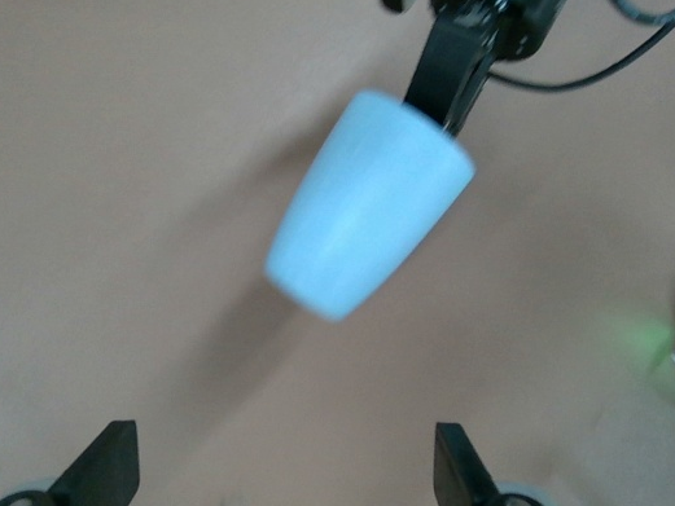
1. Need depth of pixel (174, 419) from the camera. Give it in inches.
21.3 inches
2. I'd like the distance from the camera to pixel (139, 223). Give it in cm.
54.2 centimeters
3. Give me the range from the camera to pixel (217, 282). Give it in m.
0.561 meters
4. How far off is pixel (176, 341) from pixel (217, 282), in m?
0.078 meters
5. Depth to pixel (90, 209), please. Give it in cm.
53.0 centimeters
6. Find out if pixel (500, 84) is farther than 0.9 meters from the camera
No
